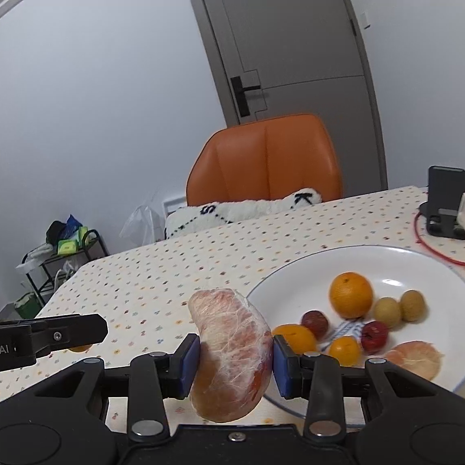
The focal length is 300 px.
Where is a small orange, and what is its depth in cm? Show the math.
Position in the image: (351, 290)
Opposite edges: (331, 305), (370, 285)
Size in the image = √((370 - 331)² + (305 - 285)²) = 44 px
Actual size ≈ 3.9 cm
Depth = focal length × actual size / size in the image = 300 × 3.9 / 44 = 26.6 cm
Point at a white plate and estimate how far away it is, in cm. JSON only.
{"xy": [297, 288], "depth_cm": 30.2}
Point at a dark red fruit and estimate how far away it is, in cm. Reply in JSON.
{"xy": [373, 332], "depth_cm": 21.6}
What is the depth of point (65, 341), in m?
0.142
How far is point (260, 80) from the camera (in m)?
1.444
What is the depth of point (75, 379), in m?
0.078
